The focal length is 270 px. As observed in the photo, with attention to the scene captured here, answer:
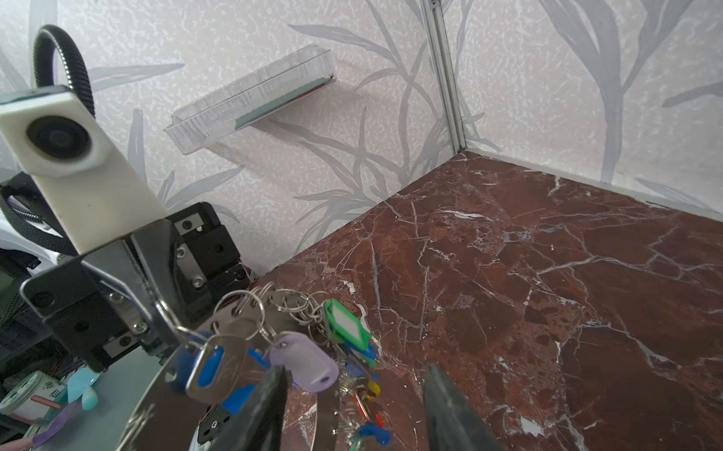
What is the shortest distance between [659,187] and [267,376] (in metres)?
0.641

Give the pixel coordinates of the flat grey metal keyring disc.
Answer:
[161, 390]

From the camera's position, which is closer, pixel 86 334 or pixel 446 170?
pixel 86 334

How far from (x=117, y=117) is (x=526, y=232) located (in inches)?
33.21

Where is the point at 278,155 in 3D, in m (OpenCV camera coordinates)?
(-0.217, -0.171, 0.694)

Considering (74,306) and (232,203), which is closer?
(74,306)

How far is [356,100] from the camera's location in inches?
27.93

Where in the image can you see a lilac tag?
(306, 362)

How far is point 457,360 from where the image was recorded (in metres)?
0.369

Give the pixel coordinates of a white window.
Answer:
(346, 324)

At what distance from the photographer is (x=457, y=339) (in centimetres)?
39.2

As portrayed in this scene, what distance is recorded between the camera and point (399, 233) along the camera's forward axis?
623 millimetres

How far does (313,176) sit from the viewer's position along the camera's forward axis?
74.6 cm

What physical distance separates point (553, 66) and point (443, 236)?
0.353 m

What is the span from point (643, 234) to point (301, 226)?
27.66 inches

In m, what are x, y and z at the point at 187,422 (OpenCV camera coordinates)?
(-0.074, 0.079, 0.112)

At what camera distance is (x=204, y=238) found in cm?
18.7

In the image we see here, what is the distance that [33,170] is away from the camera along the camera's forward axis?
12.3cm

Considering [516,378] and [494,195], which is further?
[494,195]

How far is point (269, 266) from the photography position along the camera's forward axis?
805mm
